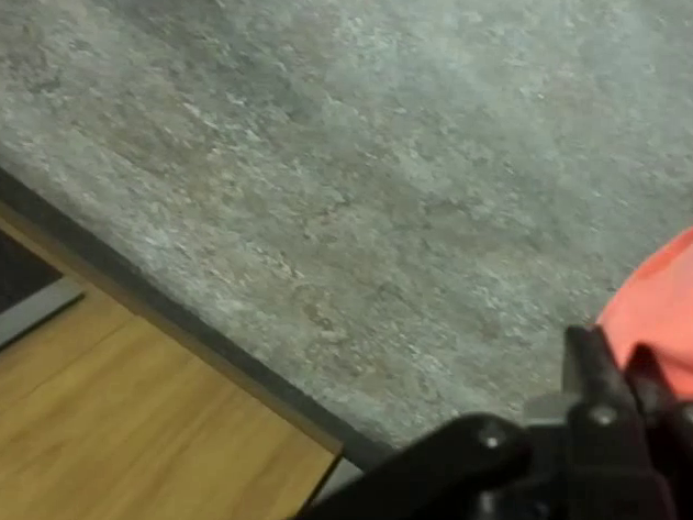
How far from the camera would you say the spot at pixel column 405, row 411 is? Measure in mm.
1669 millimeters
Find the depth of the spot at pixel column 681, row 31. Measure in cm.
113.9 centimeters
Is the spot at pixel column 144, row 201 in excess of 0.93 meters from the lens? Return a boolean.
True
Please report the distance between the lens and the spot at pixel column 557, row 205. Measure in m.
1.340 meters
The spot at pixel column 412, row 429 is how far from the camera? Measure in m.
1.682 meters
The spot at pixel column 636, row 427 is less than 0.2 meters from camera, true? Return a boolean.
True
